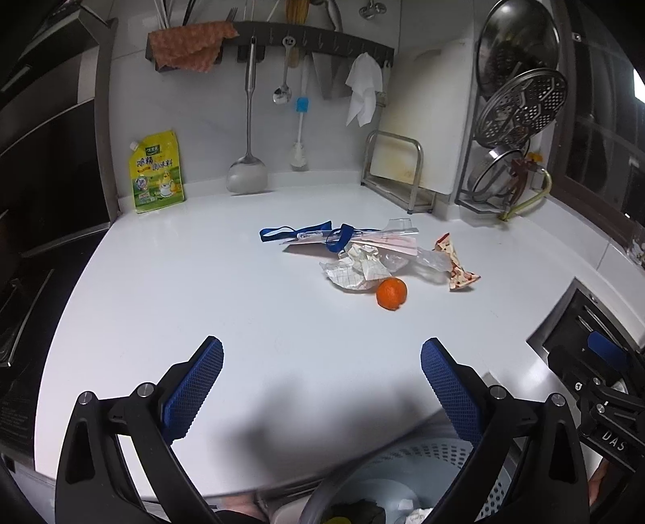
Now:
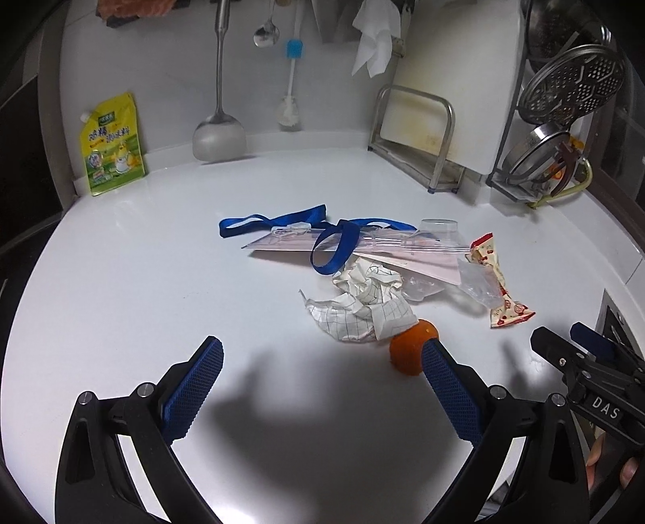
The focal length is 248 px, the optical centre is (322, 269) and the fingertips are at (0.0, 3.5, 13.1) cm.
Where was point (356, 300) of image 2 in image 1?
[353, 260]
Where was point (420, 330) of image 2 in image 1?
[393, 281]
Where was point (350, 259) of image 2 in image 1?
[348, 244]
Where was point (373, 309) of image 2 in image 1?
[362, 263]
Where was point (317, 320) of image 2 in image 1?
[330, 277]
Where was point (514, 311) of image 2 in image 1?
[464, 277]
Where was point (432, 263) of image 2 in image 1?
[399, 245]
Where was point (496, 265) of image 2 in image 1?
[452, 253]
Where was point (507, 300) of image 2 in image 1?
[458, 270]
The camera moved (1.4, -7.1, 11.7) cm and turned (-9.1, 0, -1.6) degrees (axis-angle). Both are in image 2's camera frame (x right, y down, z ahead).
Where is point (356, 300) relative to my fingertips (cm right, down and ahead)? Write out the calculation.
In image 1: (353, 260)
Lens distortion: small
With the camera's turn undone = (353, 260) rotated by (9.1, 0, 1.6) degrees = (354, 221)
Disparity in y = 221 - 300 = -79 px
Pixels from centre = 221 - 269 = -48 px
Depth = (focal length * move down - pixels from centre * move ahead) / disparity = (248 * (-7.1) - (-48) * 11.7) / (-79) = (-1760.8 - (-561.6)) / (-79) = -1199.2 / (-79) = 15.2 cm
Right of the camera = (x - centre x) * depth / focal length = (356 - 322) * 15.2 / 248 = 2.1 cm
Down from the camera = (y - centre y) * depth / focal length = (300 - 269) * 15.2 / 248 = 1.9 cm
From the fingertips = (right, down, depth) - fingertips = (2.1, 1.9, 15.2) - (0.0, 3.5, 13.1) = (2.1, -1.6, 2.1) cm
Between the fingers? no
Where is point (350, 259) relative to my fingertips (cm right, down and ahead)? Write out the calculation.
In image 1: (348, 244)
Lens distortion: small
With the camera's turn undone = (348, 244) rotated by (9.1, 0, 1.6) degrees = (350, 204)
Disparity in y = 204 - 259 = -55 px
Pixels from centre = 204 - 269 = -65 px
Depth = (focal length * move down - pixels from centre * move ahead) / disparity = (248 * (-7.1) - (-65) * 11.7) / (-55) = (-1760.8 - (-760.5)) / (-55) = -1000.3 / (-55) = 18.2 cm
Right of the camera = (x - centre x) * depth / focal length = (350 - 322) * 18.2 / 248 = 2.1 cm
Down from the camera = (y - centre y) * depth / focal length = (259 - 269) * 18.2 / 248 = -0.7 cm
From the fingertips = (right, down, depth) - fingertips = (2.1, -0.7, 18.2) - (0.0, 3.5, 13.1) = (2.1, -4.2, 5.1) cm
Between the fingers? no
